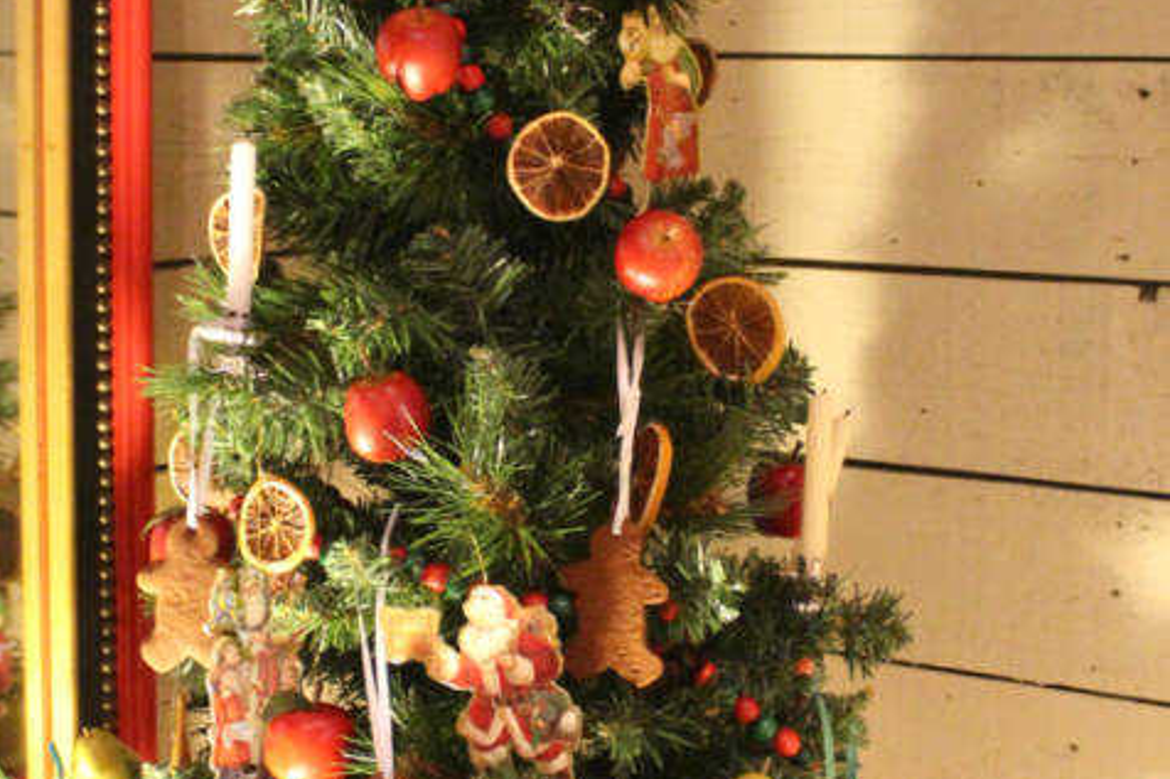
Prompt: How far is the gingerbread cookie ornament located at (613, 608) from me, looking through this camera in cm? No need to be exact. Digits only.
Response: 118

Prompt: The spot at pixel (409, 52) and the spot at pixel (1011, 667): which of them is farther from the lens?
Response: spot at pixel (1011, 667)

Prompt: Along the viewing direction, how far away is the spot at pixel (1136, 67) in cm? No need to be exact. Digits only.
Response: 145

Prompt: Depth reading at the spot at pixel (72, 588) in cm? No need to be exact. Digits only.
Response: 136

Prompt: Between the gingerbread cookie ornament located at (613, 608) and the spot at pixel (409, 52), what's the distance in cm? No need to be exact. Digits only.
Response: 30

